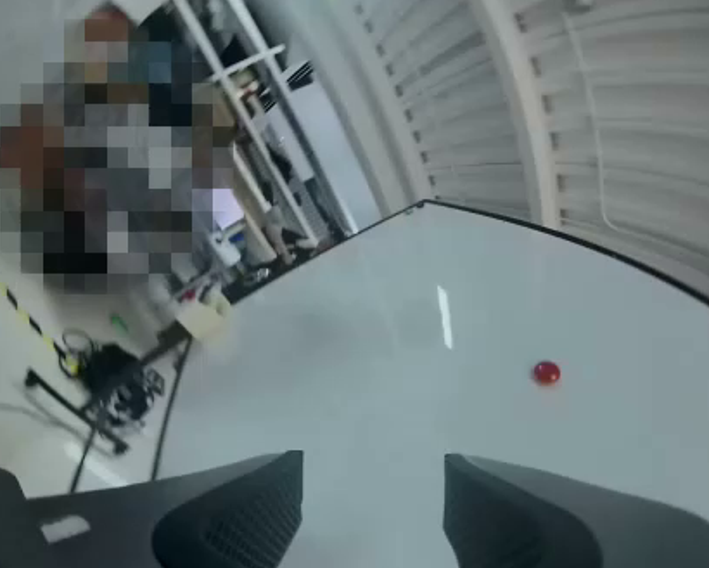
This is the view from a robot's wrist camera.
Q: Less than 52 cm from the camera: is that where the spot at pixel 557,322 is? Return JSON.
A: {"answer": true}
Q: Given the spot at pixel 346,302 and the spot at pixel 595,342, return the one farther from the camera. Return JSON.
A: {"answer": "spot at pixel 346,302"}
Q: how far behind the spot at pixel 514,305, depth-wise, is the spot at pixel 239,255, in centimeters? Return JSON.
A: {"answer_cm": 170.9}
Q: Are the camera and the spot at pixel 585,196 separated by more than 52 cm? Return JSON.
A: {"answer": true}
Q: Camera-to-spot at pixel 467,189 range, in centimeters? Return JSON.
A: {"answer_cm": 221.5}
